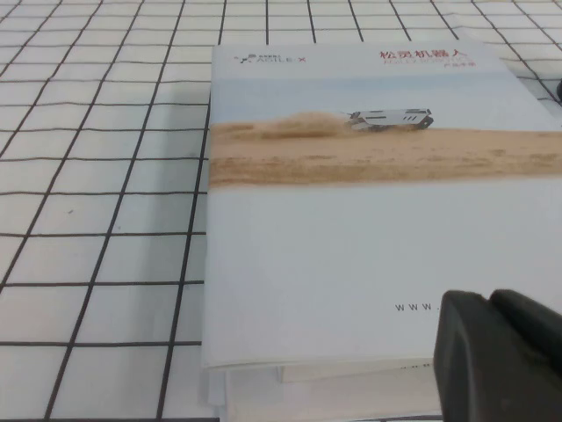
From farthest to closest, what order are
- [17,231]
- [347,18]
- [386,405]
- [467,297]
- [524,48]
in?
[347,18], [524,48], [17,231], [386,405], [467,297]

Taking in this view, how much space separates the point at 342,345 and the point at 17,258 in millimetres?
208

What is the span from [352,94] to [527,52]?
260mm

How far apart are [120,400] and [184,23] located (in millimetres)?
452

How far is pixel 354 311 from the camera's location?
0.22 m

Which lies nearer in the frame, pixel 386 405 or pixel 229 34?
pixel 386 405

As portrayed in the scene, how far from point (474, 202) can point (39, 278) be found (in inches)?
9.42

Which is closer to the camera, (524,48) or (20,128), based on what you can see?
(20,128)

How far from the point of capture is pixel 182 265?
0.31m

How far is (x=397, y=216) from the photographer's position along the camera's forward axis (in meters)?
0.26

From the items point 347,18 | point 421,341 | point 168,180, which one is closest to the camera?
point 421,341

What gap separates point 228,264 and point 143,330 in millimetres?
69

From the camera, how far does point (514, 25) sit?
568mm

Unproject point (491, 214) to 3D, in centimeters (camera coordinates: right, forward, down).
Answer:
(10.6, 26.3, -0.2)

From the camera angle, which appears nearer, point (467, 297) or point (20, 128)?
point (467, 297)

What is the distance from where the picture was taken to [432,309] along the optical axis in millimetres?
220

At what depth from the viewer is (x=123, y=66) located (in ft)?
1.66

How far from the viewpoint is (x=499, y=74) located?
37.6cm

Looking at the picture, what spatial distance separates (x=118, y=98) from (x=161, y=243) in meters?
0.19

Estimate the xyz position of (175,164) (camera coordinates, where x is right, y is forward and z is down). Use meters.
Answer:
(-0.072, 0.383, -0.038)

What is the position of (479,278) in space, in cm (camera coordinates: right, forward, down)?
(8.9, 23.3, 2.6)

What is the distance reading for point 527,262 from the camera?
0.24 m

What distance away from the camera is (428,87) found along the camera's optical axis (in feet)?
1.19
